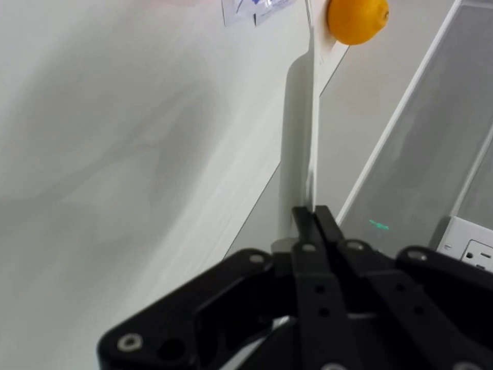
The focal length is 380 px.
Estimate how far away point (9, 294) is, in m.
0.25
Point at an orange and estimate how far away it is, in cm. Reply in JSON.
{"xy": [358, 17], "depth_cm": 41.9}
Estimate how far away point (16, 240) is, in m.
0.24
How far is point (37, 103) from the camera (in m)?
0.22
